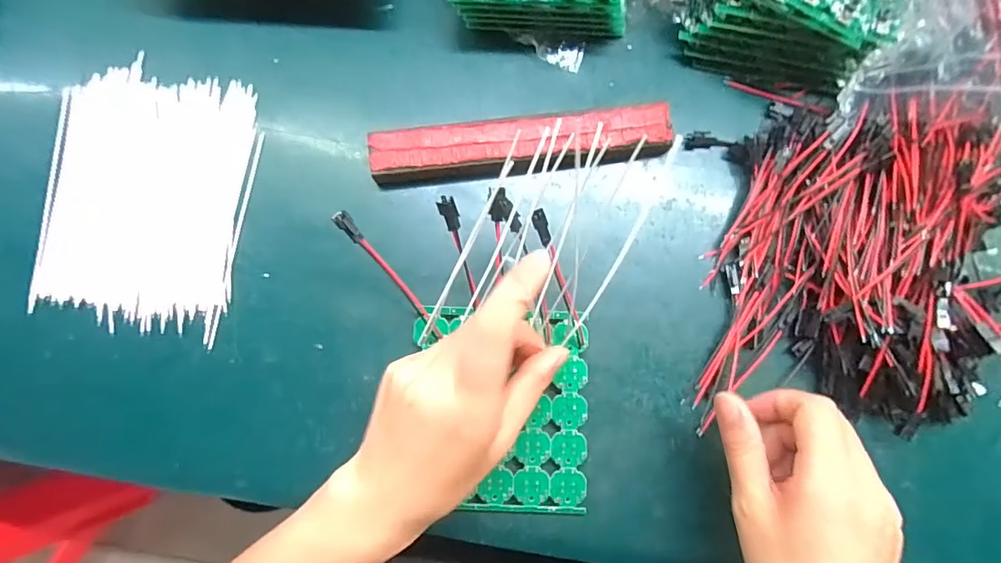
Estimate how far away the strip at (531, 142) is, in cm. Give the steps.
Edge pixels: (369, 161), (672, 128)
True span ≈ 20.0 cm
Span in pixels = √((672 − 369)² + (161 − 128)²) = 305 px
Focal length ≈ 490 px
Distance = focal length × true span ÷ span in pixels = 490 × 20.0 ÷ 305 = 32.1 cm
